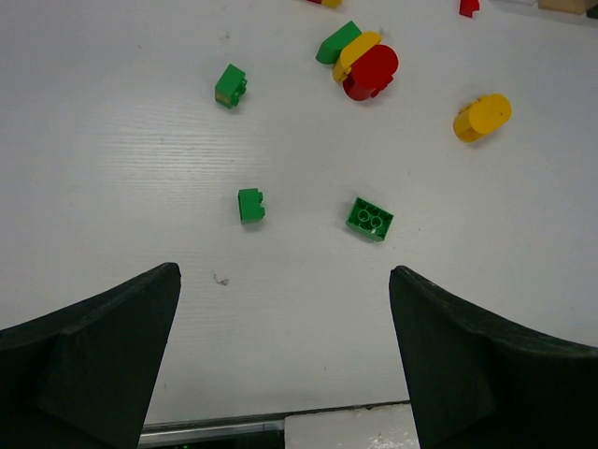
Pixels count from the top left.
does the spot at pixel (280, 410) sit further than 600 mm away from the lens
no
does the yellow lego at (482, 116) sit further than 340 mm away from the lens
yes
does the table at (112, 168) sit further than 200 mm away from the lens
yes
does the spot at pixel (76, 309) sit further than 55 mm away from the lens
yes
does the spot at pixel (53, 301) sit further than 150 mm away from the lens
yes
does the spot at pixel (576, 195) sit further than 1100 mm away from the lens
no
